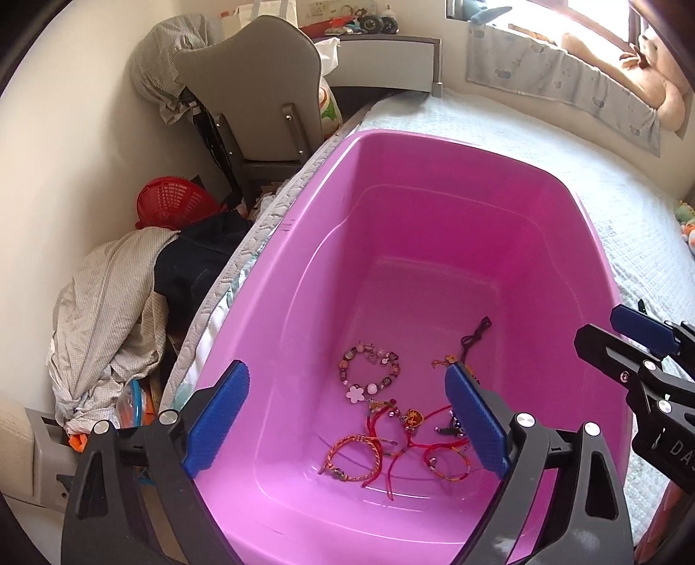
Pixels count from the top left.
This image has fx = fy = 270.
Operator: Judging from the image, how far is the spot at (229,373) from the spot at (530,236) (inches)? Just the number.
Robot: 12.9
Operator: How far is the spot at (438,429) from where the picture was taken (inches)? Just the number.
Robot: 9.9
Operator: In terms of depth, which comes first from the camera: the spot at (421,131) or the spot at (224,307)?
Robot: spot at (224,307)
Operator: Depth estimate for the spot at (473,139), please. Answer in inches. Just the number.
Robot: 23.4
